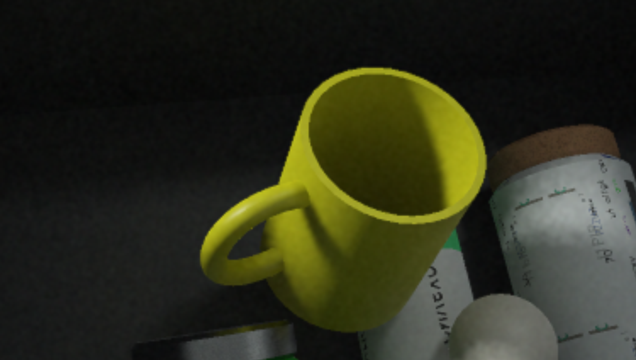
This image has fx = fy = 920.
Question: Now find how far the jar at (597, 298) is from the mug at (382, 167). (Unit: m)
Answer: 0.112 m

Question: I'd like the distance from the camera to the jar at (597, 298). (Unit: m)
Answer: 0.410 m

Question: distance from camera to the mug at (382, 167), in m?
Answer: 0.397 m

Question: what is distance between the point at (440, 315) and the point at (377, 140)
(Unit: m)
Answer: 0.083 m

